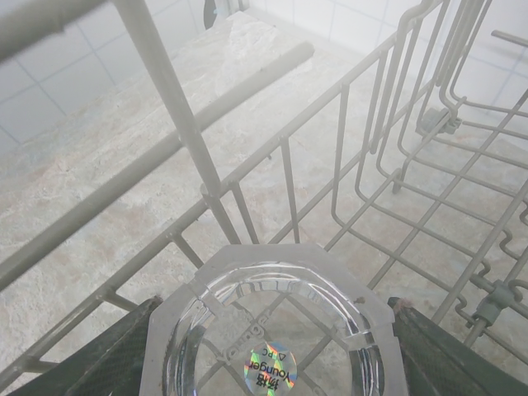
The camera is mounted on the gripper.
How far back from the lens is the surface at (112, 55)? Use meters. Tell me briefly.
The camera depth at the surface at (112, 55) is 0.462 metres.
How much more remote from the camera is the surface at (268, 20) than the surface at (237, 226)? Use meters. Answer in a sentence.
The camera's distance to the surface at (268, 20) is greater than its distance to the surface at (237, 226) by 0.200 metres.
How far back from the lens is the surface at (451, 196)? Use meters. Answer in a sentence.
By my estimate, the surface at (451, 196) is 0.284 metres from the camera.
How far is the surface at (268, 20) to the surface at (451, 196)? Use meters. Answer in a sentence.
The vector from the surface at (268, 20) to the surface at (451, 196) has a length of 0.382 metres.
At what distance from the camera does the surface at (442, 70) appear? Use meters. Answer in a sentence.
Relative to the camera, the surface at (442, 70) sits at a depth of 0.246 metres.
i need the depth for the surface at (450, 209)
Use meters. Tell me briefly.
The surface at (450, 209) sits 0.279 metres from the camera.
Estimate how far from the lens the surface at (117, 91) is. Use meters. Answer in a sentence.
The range from the camera to the surface at (117, 91) is 0.424 metres.
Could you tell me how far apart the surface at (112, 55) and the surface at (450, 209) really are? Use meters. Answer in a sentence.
The estimated distance from the surface at (450, 209) to the surface at (112, 55) is 0.476 metres.
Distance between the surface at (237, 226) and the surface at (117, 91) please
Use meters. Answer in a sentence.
Between the surface at (237, 226) and the surface at (117, 91), the distance is 0.271 metres.
